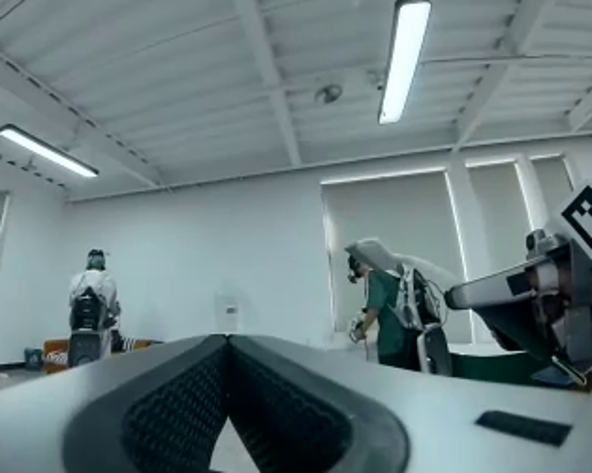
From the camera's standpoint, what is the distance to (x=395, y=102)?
2147mm

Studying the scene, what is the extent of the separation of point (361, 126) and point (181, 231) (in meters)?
2.722

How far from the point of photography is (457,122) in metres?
3.187

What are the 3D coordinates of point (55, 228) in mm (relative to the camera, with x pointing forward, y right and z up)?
(3773, -4057, 22)

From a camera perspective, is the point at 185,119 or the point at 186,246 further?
the point at 186,246

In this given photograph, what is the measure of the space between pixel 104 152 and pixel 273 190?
2.157m

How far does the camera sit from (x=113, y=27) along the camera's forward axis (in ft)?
4.350

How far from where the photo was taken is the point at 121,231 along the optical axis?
380.1 centimetres

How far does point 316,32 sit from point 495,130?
284.8cm

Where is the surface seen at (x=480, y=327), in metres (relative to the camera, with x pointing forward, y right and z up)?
(3.314, 2.281, -1.150)

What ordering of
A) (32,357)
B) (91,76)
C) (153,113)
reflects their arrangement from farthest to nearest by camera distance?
(32,357) → (153,113) → (91,76)

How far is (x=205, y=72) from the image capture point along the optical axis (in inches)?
77.38

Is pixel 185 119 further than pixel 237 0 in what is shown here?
Yes

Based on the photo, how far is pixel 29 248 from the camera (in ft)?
10.670

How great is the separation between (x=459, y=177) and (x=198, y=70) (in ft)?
11.375

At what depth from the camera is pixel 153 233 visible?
147.62 inches

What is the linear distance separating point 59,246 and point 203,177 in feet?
9.810

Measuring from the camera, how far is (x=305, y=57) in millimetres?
1986

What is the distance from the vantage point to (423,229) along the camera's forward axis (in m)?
3.597

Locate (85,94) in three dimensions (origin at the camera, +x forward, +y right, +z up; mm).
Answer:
(1886, -1858, 1256)

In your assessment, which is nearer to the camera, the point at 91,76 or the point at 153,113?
the point at 91,76

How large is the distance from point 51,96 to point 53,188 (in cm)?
279.0

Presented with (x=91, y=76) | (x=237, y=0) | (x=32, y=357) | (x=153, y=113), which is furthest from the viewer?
(x=32, y=357)
